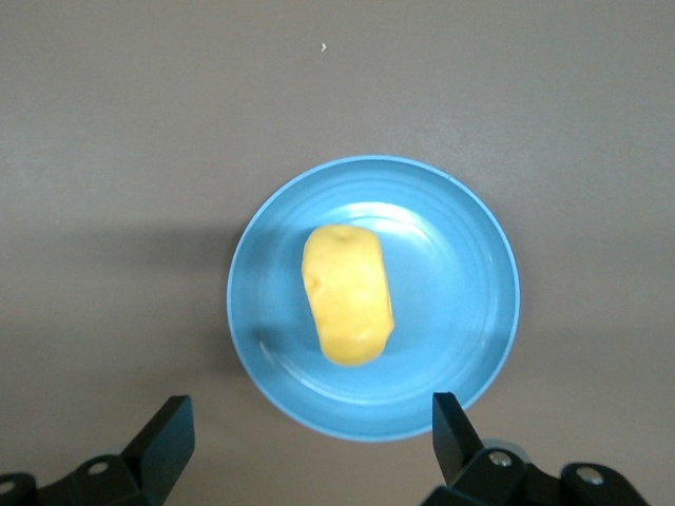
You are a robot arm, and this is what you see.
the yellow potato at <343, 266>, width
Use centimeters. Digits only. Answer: 4.9
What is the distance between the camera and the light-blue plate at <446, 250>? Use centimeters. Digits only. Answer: 28.6
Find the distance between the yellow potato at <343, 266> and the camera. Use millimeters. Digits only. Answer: 246
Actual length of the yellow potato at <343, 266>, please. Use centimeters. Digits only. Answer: 8.9
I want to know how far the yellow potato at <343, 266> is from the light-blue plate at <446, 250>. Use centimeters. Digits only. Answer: 8.4
